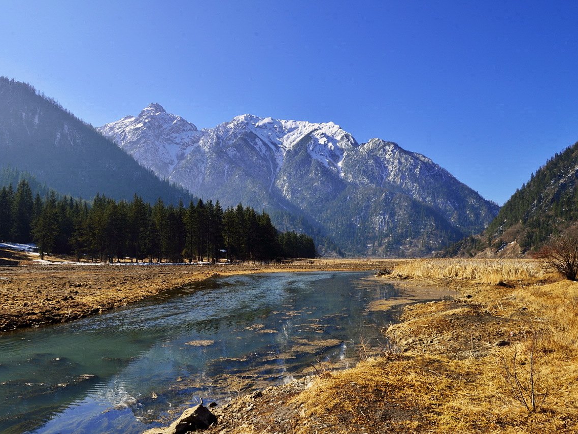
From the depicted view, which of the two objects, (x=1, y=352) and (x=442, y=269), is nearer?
(x=1, y=352)

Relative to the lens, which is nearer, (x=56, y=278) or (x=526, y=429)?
(x=526, y=429)

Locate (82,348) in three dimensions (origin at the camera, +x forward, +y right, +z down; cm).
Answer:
(1341, -900, 577)

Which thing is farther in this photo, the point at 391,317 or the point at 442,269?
the point at 442,269

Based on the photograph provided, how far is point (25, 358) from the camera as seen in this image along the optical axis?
473 inches

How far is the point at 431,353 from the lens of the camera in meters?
10.5

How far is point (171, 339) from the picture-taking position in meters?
15.2

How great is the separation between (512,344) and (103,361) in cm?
1463

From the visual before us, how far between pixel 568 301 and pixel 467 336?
6.48 meters

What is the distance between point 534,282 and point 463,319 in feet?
49.5

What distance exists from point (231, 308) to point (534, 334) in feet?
59.5

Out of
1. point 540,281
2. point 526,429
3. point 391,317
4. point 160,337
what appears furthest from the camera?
point 540,281

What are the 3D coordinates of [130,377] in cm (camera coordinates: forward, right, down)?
(1066, -546, 555)

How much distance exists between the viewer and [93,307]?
21.0m

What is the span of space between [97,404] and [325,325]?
1209cm

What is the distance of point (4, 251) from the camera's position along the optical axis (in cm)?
7288

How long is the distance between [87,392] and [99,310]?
13.1 m

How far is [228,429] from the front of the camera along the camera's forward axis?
20.9 ft

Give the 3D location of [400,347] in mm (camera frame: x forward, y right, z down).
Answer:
(12784, 4426, 5232)

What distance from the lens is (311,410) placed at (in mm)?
5988

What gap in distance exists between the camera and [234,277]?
48676 mm

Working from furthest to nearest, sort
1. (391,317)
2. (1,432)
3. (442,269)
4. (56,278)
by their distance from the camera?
(442,269) > (56,278) > (391,317) > (1,432)

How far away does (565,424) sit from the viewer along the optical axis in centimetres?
491
